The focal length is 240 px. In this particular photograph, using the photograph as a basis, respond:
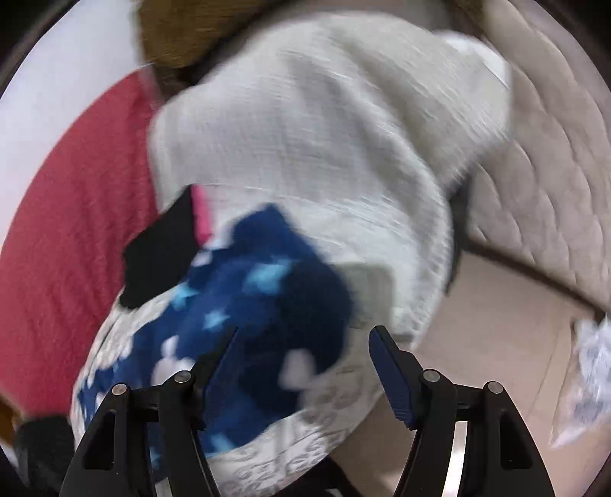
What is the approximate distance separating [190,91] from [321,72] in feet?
1.279

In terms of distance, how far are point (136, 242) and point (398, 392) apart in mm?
603

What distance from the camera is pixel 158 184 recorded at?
515mm

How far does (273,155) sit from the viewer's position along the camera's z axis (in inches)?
11.02

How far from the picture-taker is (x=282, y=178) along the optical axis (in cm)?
29.7

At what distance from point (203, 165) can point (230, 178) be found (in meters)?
0.097

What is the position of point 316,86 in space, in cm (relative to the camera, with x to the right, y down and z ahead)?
(1.1, -19.2, 19.5)

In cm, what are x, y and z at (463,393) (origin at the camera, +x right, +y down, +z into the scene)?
(6.0, 4.8, 6.5)

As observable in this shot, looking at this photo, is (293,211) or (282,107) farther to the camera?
(293,211)

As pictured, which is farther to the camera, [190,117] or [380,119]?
[190,117]

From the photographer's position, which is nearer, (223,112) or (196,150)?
(223,112)

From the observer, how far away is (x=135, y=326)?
377mm

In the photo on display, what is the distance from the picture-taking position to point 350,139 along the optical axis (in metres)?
0.215

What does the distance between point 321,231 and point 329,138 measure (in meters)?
0.107

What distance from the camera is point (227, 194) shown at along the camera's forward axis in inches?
16.45

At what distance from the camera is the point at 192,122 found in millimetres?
358

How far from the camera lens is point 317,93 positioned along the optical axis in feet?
0.653
